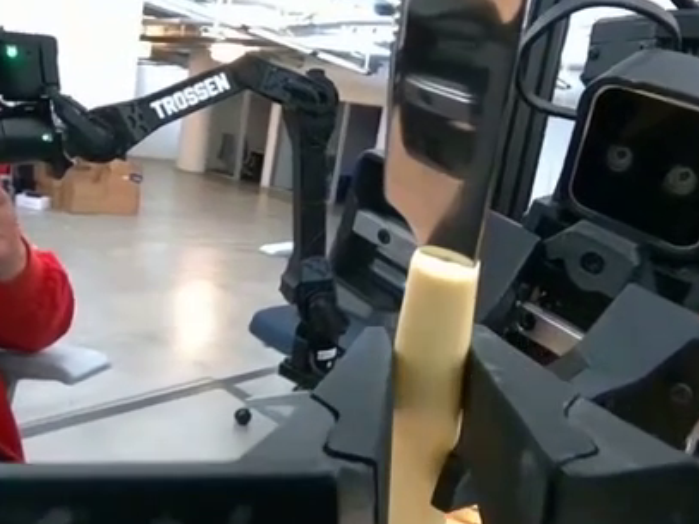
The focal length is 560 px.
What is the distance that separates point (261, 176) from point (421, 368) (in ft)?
21.28

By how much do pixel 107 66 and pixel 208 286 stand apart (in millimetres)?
2392

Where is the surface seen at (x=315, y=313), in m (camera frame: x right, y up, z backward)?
(-0.044, -0.067, -0.727)

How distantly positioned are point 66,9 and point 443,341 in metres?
5.50

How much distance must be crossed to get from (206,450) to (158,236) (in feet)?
11.12

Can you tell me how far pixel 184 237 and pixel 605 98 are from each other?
519.1cm

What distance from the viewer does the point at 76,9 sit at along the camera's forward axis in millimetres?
4642

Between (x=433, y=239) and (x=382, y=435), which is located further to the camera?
(x=433, y=239)

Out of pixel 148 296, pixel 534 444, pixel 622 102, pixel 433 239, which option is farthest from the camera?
pixel 148 296

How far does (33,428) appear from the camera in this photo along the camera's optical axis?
2.03m

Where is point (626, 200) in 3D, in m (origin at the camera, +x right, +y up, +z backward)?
(0.090, 0.020, -0.176)

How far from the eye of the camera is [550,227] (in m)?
0.19

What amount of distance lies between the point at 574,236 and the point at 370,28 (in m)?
5.89

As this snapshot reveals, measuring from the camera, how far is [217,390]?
2.51 m

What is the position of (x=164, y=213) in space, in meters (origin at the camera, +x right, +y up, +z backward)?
(-1.835, 0.478, -5.550)

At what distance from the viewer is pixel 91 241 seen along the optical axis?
4.66 meters

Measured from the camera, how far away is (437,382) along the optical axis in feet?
0.31

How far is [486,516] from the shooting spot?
83 millimetres

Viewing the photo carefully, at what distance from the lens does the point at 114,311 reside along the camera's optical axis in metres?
3.24

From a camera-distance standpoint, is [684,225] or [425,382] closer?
[425,382]

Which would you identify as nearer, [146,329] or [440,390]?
[440,390]

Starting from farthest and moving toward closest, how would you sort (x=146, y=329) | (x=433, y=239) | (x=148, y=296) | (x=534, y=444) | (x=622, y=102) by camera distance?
(x=148, y=296), (x=146, y=329), (x=622, y=102), (x=433, y=239), (x=534, y=444)

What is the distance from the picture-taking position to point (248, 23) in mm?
5560
